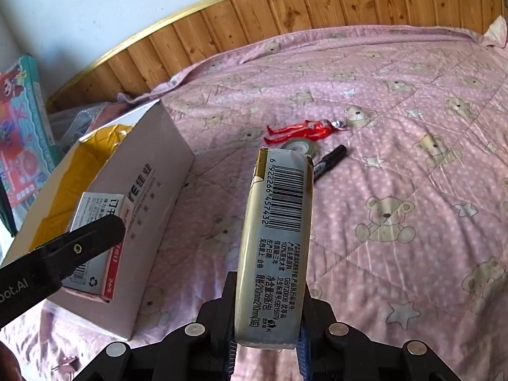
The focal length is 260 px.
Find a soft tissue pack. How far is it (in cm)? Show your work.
Pixel: (278, 245)
Endpoints: (240, 245), (308, 252)
Apparent size = sqrt((308 - 240)**2 + (252 - 245)**2) = 68 px
Actual size ~ 2.3 cm
Distance = focal length * actual size / apparent size = 260 * 2.3 / 68 = 8.8 cm
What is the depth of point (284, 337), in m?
0.079
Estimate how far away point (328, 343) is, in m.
0.071
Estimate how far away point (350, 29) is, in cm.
54.0
